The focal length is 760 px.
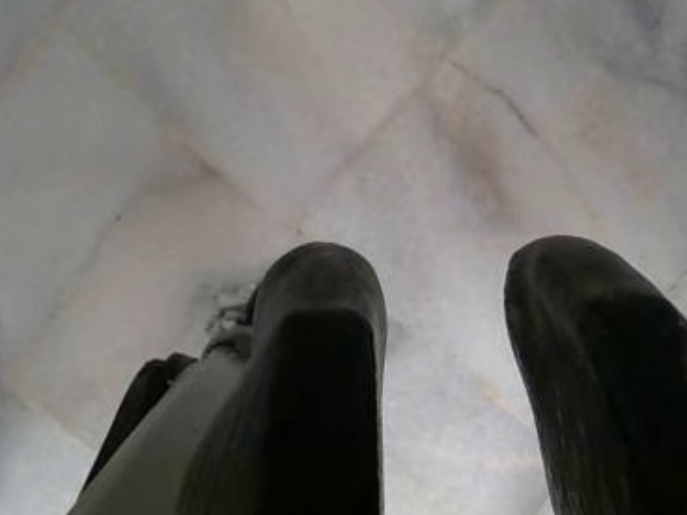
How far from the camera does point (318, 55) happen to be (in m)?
0.632

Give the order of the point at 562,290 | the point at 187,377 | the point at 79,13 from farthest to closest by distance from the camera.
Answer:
the point at 79,13 → the point at 187,377 → the point at 562,290

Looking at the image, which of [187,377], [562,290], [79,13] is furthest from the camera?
[79,13]

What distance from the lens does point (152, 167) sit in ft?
2.061

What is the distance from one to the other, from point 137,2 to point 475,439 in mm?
469

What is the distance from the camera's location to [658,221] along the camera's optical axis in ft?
2.140

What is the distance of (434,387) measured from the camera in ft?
2.116

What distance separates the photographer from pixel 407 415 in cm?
64.5

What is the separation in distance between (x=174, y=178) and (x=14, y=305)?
0.172m

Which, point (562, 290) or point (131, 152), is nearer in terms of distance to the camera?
point (562, 290)

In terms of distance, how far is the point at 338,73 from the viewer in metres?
0.633

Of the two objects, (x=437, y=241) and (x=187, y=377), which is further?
(x=437, y=241)

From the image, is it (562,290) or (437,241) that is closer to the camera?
(562,290)

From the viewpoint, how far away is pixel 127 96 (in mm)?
626

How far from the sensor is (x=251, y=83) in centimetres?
63.0

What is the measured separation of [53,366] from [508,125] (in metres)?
0.435

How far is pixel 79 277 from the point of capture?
2.061ft

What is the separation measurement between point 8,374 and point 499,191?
0.442 m

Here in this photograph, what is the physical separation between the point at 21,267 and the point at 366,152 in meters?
0.306

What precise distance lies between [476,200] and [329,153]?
13.2 cm

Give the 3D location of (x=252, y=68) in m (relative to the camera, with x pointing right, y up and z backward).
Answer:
(-0.077, 0.160, -0.630)

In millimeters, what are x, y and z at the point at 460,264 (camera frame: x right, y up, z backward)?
(99, -5, -642)

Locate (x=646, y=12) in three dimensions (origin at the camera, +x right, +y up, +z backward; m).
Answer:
(0.263, 0.213, -0.645)
